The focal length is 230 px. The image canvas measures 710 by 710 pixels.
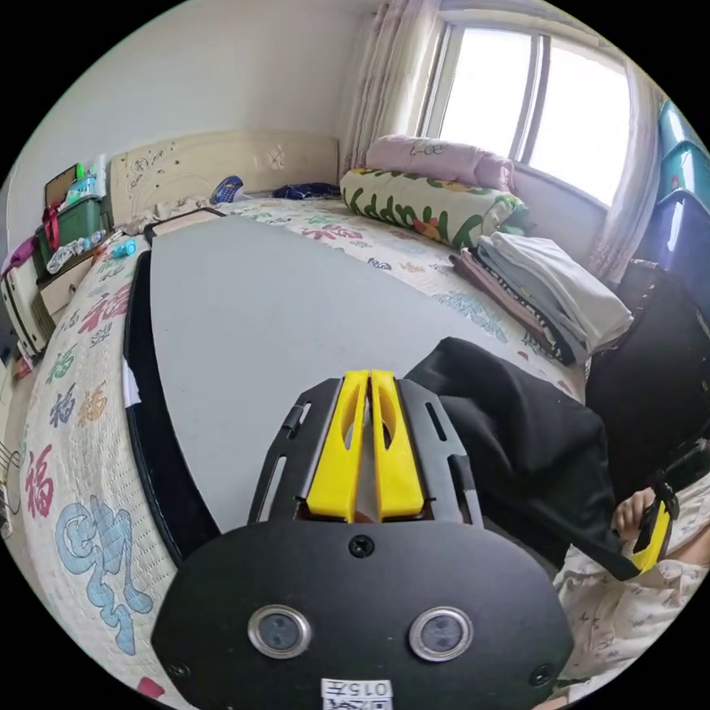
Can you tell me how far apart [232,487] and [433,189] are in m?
1.641

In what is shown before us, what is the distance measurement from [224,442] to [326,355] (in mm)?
218

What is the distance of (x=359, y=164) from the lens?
2.144 m

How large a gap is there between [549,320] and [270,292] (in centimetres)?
84.1

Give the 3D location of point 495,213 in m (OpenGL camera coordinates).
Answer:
(0.746, 0.782, -0.971)

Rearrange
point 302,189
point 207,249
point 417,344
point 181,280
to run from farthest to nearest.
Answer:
1. point 302,189
2. point 207,249
3. point 181,280
4. point 417,344

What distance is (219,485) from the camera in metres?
0.221

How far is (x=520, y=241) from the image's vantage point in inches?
27.22

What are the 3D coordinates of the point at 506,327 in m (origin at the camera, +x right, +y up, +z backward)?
(0.473, 0.093, -0.626)

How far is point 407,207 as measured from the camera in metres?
1.302

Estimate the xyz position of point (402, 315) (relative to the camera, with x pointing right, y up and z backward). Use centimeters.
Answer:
(11.3, 9.5, -53.3)

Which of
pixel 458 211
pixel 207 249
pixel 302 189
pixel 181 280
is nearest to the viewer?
pixel 181 280

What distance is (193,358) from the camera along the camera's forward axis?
1.190 feet

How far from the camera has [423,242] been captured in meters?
1.194

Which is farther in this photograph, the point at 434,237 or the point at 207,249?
the point at 434,237

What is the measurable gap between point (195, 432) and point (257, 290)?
39.4 cm

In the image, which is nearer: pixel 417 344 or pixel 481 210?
pixel 417 344

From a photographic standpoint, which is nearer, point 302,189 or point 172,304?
point 172,304

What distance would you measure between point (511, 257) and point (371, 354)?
0.701m

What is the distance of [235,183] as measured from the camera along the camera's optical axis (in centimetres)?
196.1

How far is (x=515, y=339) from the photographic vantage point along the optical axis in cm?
58.7

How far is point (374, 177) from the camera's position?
144.4 cm

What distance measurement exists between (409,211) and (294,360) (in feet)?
4.551
